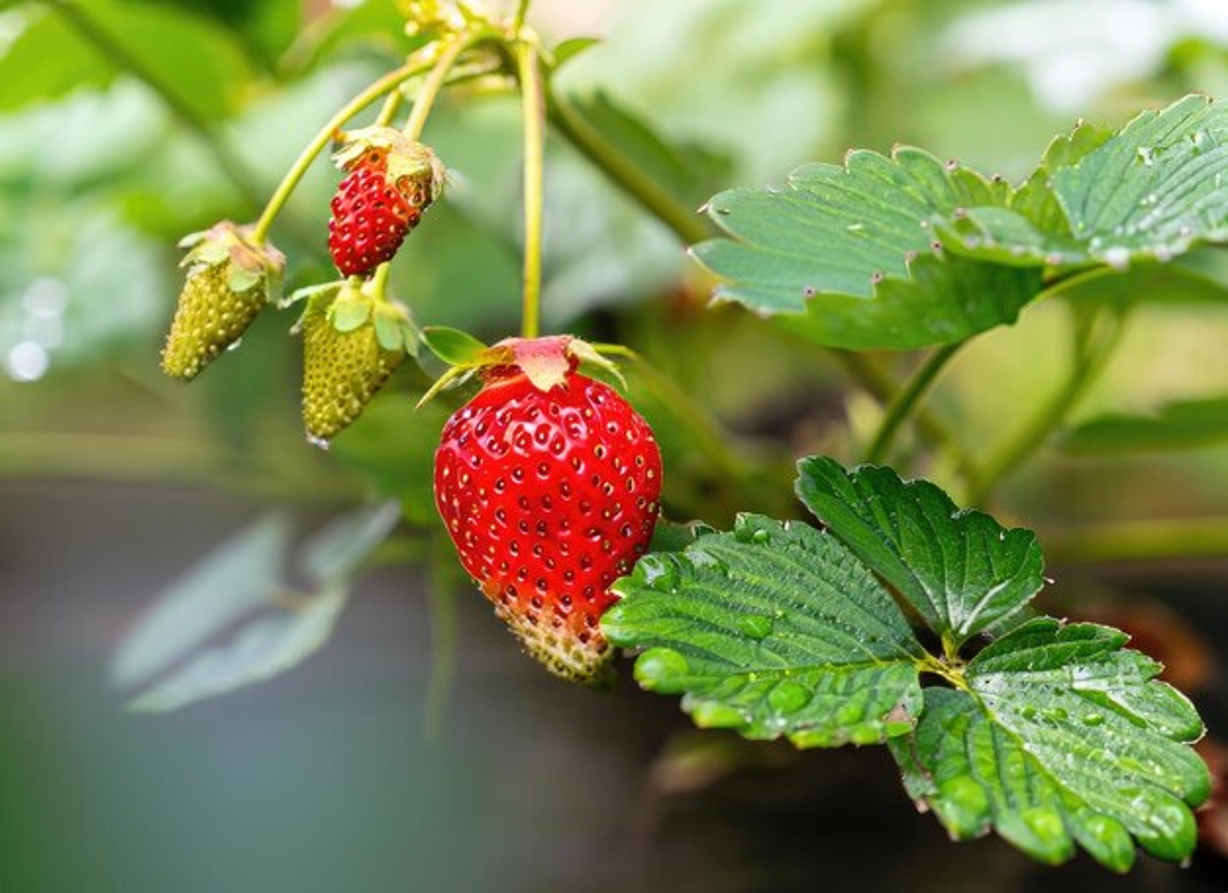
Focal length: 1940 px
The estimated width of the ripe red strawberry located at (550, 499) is 0.9 inches.
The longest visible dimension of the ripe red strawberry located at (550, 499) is 1.4 inches.
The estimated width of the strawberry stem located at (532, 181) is 0.1 inches.
